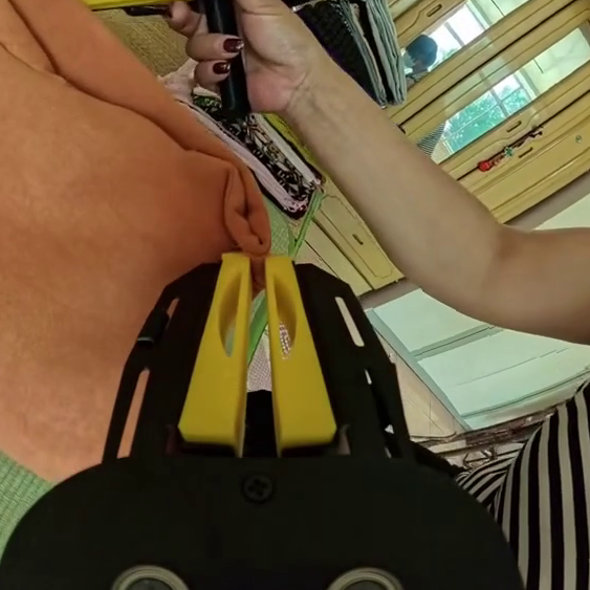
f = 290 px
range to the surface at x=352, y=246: 180 cm
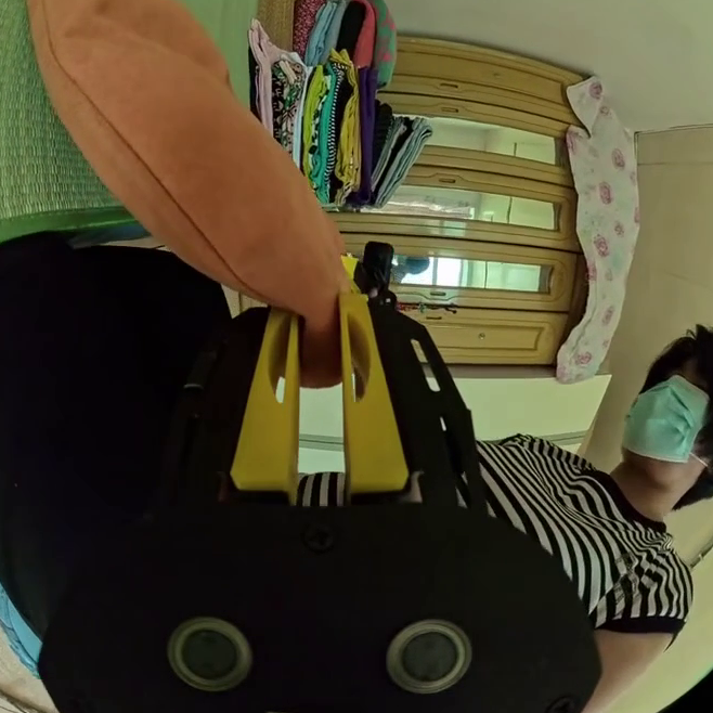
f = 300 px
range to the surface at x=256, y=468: 7 cm
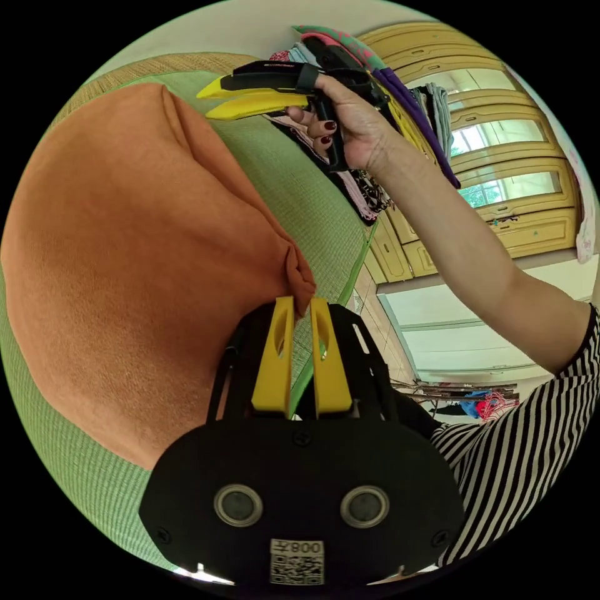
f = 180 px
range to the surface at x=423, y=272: 140 cm
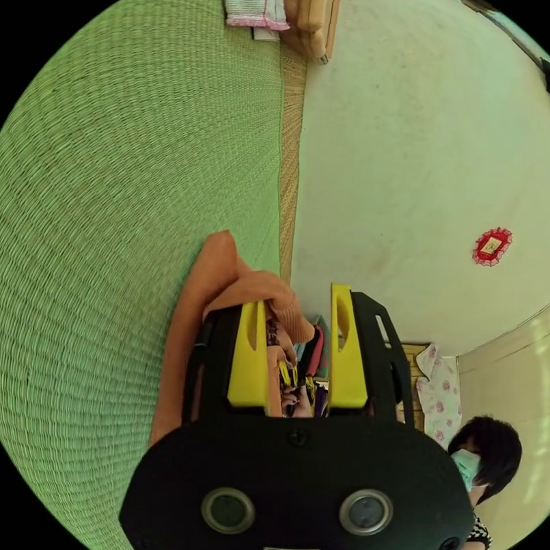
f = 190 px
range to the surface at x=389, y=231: 90 cm
